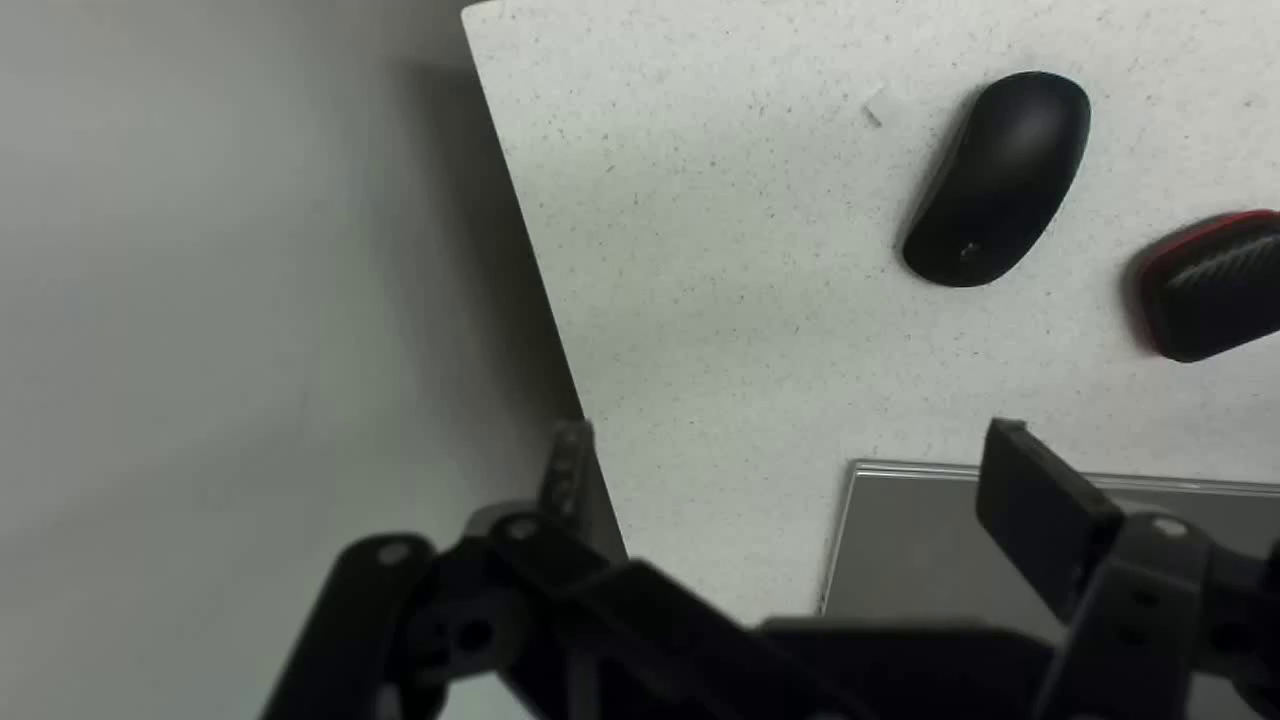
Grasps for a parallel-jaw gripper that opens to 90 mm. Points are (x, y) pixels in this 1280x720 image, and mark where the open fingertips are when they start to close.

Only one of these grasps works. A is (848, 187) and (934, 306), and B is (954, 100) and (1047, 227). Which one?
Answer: B

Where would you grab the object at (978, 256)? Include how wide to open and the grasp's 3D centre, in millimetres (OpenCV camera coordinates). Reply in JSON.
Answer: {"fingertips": [[910, 157], [1066, 208]], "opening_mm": 90, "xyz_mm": [181, -94, 385]}

